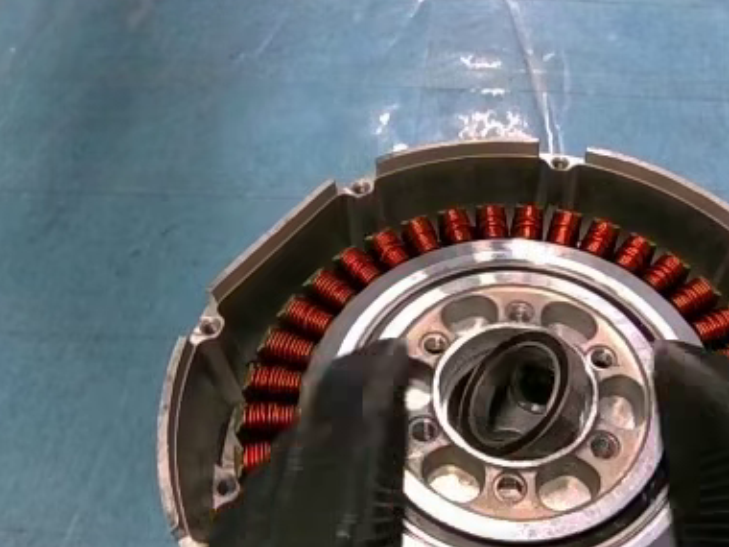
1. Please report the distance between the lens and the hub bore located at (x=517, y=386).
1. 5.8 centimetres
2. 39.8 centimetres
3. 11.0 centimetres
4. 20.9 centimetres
3
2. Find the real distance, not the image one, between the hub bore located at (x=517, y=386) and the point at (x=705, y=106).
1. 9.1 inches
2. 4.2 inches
2
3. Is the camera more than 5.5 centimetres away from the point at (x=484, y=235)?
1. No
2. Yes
2
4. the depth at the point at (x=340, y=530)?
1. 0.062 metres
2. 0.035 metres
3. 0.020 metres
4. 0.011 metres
1
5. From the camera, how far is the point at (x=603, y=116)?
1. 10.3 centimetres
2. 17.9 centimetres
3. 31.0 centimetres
2
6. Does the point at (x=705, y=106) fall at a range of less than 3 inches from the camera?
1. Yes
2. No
2
